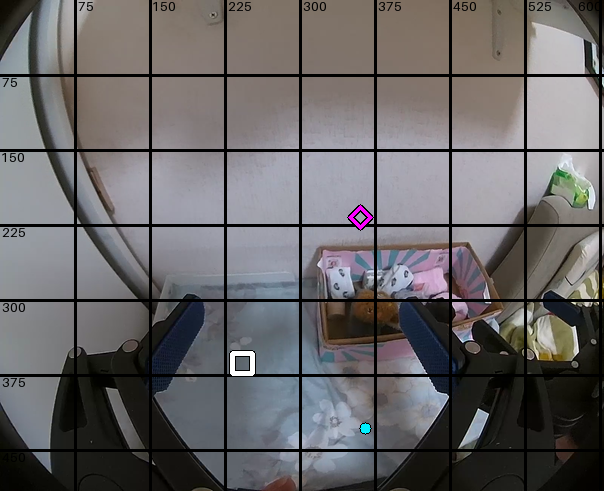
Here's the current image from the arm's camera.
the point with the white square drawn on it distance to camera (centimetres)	38.7
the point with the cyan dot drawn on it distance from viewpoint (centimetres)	27.6
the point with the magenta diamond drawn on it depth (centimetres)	37.4
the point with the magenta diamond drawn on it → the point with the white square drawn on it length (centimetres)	33.8
